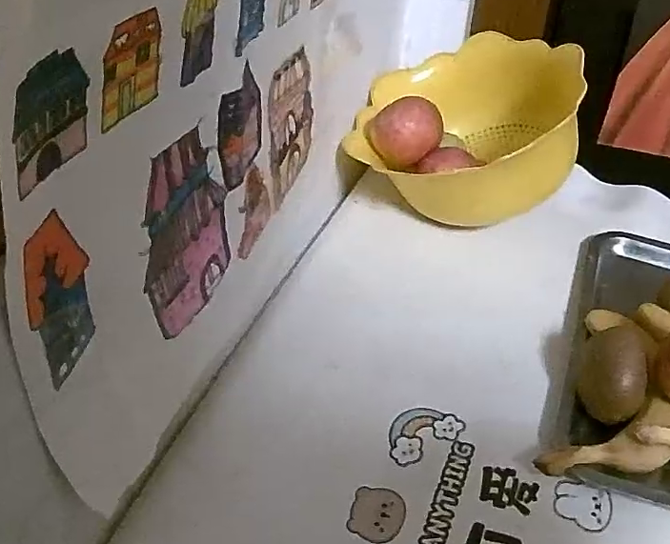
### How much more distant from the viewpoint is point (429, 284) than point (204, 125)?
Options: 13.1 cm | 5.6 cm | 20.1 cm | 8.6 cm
20.1 cm

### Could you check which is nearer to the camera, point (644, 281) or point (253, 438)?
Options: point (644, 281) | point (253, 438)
point (253, 438)

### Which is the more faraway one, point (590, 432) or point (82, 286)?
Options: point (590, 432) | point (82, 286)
point (590, 432)

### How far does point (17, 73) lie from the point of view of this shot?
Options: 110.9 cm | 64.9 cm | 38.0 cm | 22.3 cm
22.3 cm

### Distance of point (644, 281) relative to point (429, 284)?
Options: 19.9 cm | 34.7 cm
19.9 cm

